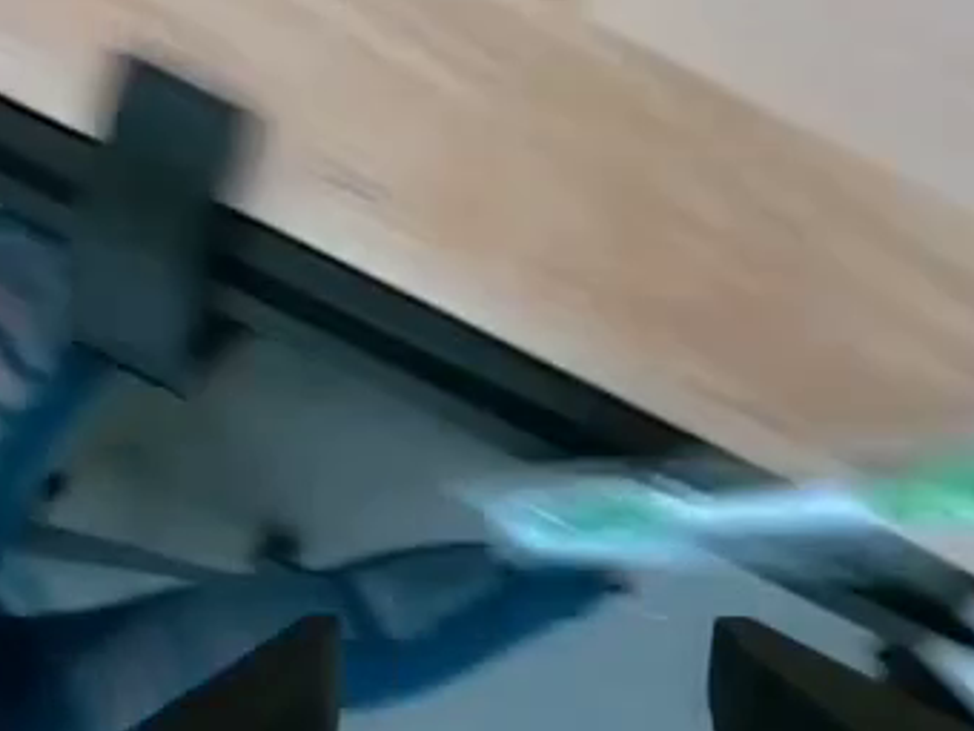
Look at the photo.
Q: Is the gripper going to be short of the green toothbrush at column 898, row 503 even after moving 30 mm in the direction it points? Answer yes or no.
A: yes
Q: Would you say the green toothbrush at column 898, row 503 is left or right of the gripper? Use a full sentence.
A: Measured against the claw, the green toothbrush at column 898, row 503 lies right.
